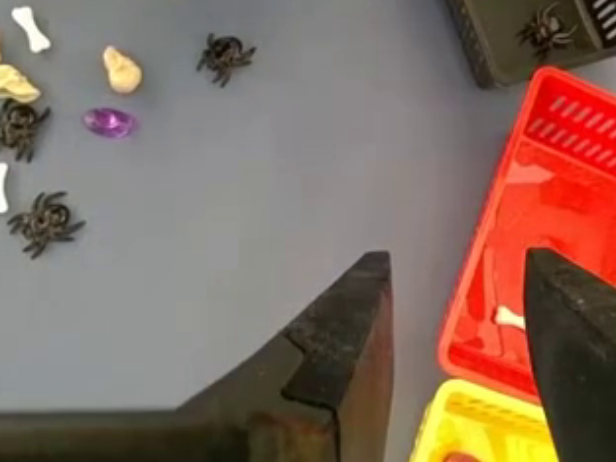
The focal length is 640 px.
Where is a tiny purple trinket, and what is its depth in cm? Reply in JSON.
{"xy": [109, 122], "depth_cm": 32.0}
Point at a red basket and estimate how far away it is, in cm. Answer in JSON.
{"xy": [613, 185], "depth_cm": 36.5}
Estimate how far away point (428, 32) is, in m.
0.367
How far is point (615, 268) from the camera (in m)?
0.353
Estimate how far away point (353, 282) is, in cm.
9.0
